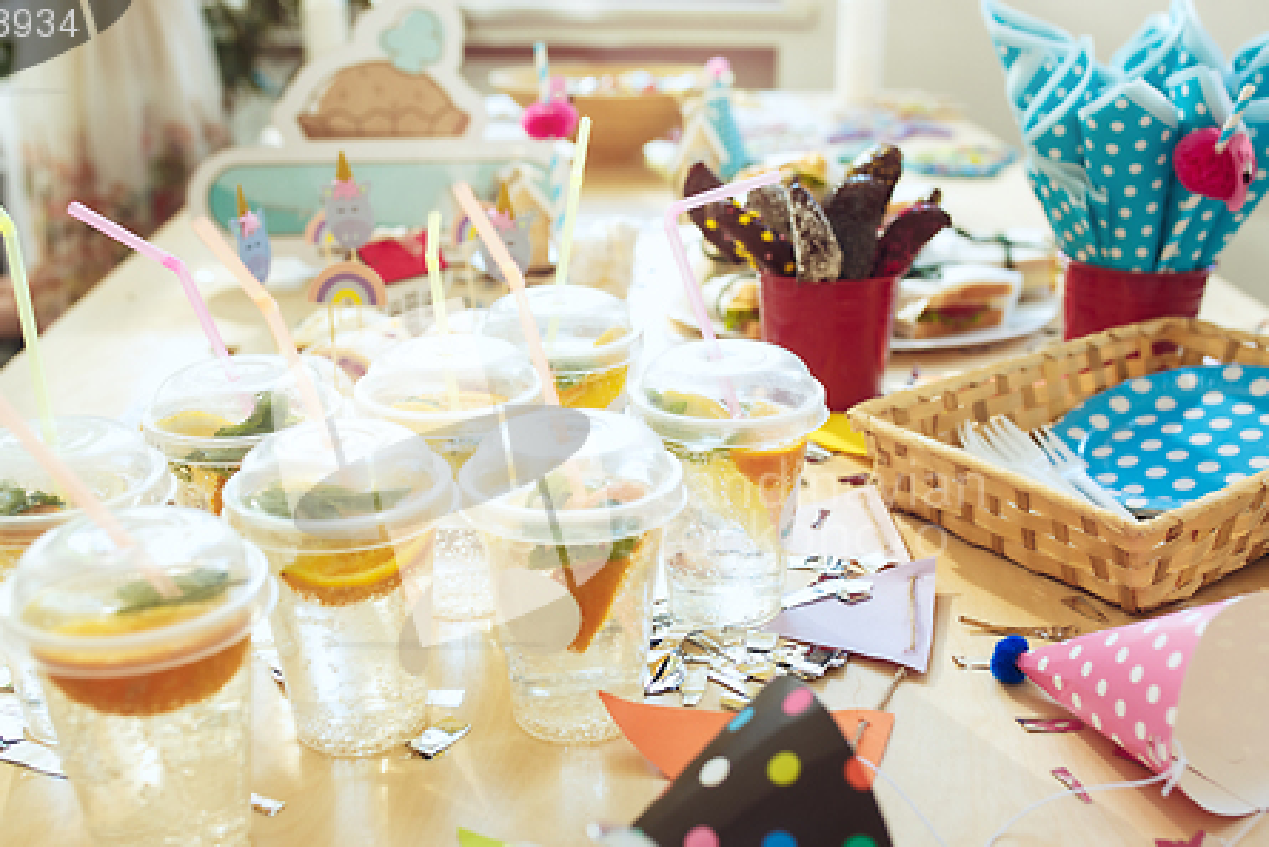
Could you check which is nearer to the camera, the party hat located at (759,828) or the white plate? the party hat
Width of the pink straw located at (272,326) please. 0.006m
